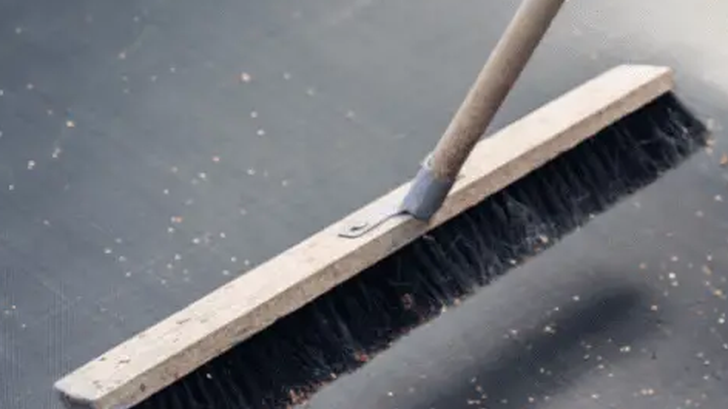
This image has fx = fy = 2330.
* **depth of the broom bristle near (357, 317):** 1.9 m
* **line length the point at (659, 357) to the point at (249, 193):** 0.4 m
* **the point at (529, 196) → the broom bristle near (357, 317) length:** 0.2 m
